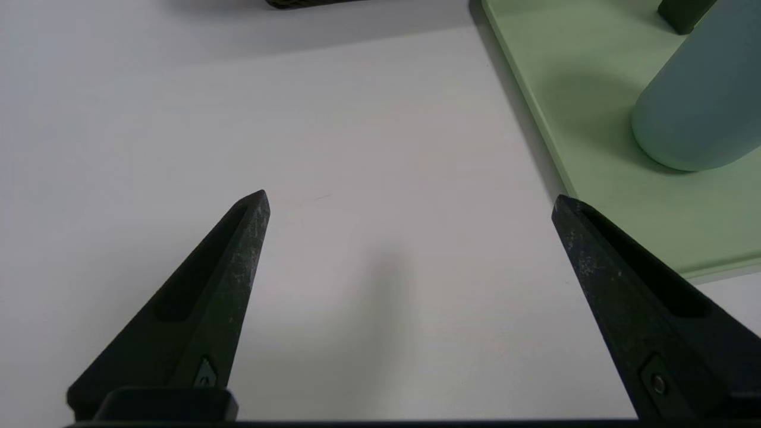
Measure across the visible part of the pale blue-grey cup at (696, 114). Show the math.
Real size ≈ 8.2 cm
Edges: (696, 27), (696, 170)
Size in pixels = 170 − 27 = 143 px
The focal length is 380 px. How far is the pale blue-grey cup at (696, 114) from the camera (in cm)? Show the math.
Depth = focal length × real size / size in pixels = 380 × 8.2 / 143 = 21.8 cm
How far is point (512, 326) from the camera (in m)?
0.205
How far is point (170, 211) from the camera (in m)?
0.236
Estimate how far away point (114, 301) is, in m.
0.212
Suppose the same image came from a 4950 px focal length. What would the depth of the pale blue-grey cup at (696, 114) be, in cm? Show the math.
Depth = focal length × real size / size in pixels = 4950 × 8.2 / 143 = 283.8 cm
